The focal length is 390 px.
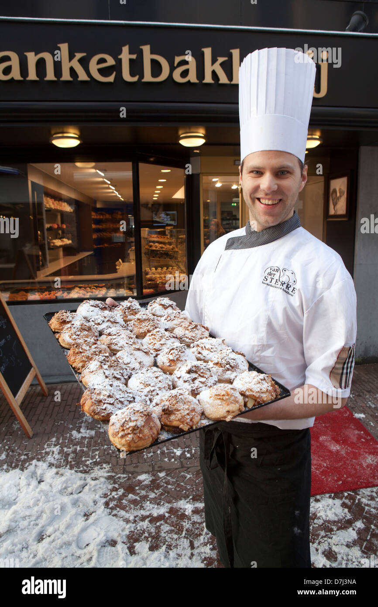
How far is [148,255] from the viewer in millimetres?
7133

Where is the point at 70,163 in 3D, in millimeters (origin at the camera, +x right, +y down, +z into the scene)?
(-2011, -2358, 6539)

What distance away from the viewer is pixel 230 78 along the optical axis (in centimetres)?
507

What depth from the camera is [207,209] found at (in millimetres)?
7520

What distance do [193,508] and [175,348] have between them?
1924 mm

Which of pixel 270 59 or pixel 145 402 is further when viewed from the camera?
pixel 270 59

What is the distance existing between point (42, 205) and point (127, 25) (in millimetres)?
3213

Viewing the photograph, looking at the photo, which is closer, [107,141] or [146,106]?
[146,106]

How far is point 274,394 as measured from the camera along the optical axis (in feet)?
5.86

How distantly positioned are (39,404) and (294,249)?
4763mm

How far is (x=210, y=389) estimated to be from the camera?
1872 millimetres

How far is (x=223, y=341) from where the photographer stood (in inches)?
88.1

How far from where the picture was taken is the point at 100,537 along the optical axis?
308 cm

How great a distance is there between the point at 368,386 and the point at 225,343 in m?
4.48

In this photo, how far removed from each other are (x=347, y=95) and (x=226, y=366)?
502 cm

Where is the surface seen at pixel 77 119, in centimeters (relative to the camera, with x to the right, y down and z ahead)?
(-142, -234, 493)

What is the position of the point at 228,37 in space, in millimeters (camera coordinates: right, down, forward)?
(502, -3418, 4969)

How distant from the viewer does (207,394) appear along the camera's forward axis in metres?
1.84

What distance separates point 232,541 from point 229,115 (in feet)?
15.7

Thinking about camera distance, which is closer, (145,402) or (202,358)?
(145,402)

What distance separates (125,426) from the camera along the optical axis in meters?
1.60
